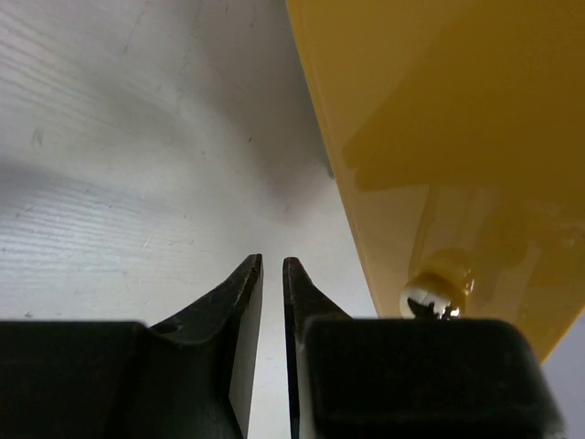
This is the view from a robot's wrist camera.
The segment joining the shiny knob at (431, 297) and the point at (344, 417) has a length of 112 millimetres.
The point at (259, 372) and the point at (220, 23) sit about 288 millimetres from each other.
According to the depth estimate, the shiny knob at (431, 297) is 129 millimetres from the camera.
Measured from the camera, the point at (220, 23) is 178 millimetres away.
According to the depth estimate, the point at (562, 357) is 689 millimetres from the camera.
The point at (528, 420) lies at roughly 29 millimetres from the camera.
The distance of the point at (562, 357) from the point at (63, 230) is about 868 millimetres.
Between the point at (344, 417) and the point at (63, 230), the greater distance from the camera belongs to the point at (63, 230).
